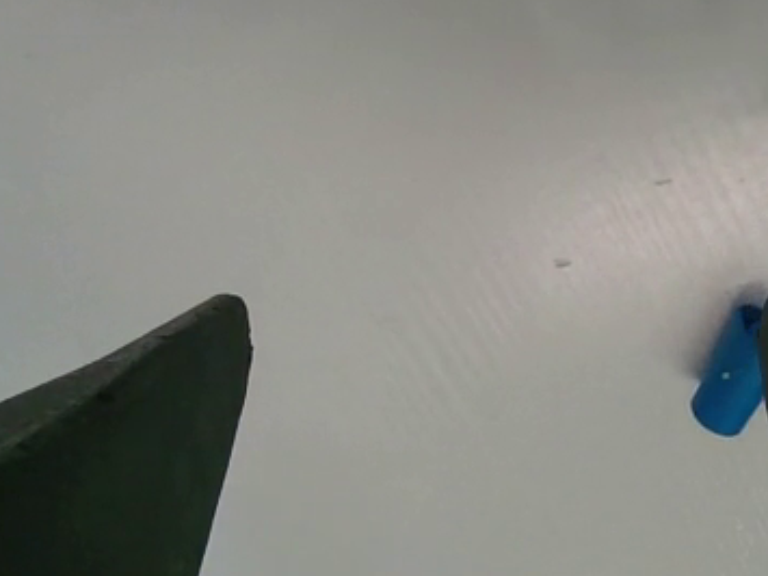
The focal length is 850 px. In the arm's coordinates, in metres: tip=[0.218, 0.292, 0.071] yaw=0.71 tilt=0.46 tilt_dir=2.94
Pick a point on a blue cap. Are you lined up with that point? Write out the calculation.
Blue cap: at (727, 377)
Where the gripper would land: (576, 152)
Offset right in the image ~ 0.042 m
Offset up in the image ~ -0.052 m
Image right, in the arm's axes = (cos(yaw), sin(yaw)) = (cos(0.71), sin(0.71)) = (0.758, 0.652)
Image up, in the arm's axes = (-sin(yaw), cos(yaw)) = (-0.652, 0.758)
Move = offset right * image right + offset up * image up = 0.042 * (0.758, 0.652) + (-0.052) * (-0.652, 0.758) = (0.066, -0.012) m
New position = tip + move = (0.218, 0.292) + (0.066, -0.012) = (0.284, 0.280) m
Distance to move = sqrt(0.066**2 + (-0.012)**2) = 0.067 m
Lined up (within 0.02 m)? 0.067 >= 0.02, so no
